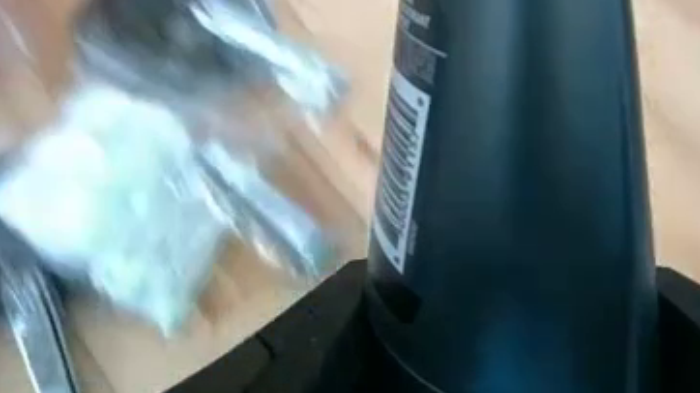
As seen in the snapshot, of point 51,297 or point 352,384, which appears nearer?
point 352,384

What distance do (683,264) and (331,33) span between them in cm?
20.8

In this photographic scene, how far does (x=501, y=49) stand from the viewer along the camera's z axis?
6.2 centimetres

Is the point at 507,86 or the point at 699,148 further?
the point at 699,148

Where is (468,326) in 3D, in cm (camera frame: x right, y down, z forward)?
(1.4, 1.5, 7.0)

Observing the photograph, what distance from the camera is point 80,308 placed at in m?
0.286

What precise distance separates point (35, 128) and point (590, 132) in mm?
313

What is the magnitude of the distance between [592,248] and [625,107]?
0.050 ft

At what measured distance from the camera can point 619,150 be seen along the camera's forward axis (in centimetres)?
6.3

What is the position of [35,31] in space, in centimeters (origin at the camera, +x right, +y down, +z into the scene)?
(-15.8, -8.4, 34.4)

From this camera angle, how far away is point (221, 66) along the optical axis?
320 millimetres

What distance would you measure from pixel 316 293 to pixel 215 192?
0.671ft

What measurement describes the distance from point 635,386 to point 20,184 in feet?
0.836

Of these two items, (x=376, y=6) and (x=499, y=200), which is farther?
(x=376, y=6)

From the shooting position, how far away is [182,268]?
0.280m

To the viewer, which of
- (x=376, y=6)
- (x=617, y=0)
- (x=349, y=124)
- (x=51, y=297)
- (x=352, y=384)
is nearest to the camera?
(x=617, y=0)

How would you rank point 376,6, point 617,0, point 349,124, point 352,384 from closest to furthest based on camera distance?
point 617,0 < point 352,384 < point 349,124 < point 376,6

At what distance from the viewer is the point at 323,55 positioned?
326 millimetres

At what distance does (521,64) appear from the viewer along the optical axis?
6.1 centimetres

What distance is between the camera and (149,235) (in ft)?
0.908

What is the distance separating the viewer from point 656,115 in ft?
0.974

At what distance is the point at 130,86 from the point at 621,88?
27.5 cm

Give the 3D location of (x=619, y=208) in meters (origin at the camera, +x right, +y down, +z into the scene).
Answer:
(0.029, 0.001, 0.064)
